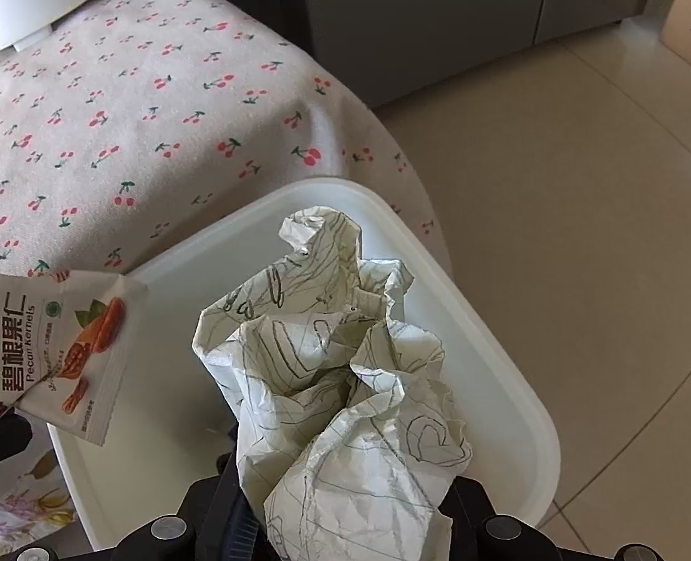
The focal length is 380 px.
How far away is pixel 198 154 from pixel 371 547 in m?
0.191

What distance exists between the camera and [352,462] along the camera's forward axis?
0.073m

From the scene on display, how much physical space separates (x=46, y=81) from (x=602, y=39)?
1245 millimetres

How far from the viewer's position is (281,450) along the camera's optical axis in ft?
0.274

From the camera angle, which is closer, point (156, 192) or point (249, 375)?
point (249, 375)

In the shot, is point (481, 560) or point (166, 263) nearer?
point (481, 560)

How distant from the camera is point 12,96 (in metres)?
0.255

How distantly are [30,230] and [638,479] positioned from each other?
2.139 ft

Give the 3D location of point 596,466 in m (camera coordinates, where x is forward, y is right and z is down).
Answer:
(0.402, 0.311, 0.221)

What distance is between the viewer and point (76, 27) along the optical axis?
0.292m

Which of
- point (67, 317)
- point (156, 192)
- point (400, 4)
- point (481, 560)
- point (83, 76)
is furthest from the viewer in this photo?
point (400, 4)

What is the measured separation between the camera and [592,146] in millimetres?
642

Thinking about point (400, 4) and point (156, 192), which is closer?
point (156, 192)

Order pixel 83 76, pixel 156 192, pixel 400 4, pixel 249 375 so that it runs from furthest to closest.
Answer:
1. pixel 400 4
2. pixel 83 76
3. pixel 156 192
4. pixel 249 375

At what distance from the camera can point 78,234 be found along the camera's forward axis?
0.180 m

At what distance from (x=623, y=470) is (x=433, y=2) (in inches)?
27.14

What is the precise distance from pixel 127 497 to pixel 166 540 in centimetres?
16.2

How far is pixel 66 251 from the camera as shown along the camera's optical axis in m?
0.177

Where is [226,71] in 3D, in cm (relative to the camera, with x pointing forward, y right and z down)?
(23.0, -7.4, -13.3)

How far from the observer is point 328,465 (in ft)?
0.242

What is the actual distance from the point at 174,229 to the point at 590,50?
110.9 centimetres

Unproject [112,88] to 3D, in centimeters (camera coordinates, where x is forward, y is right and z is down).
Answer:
(23.9, -16.4, -14.0)

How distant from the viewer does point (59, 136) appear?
21.8cm
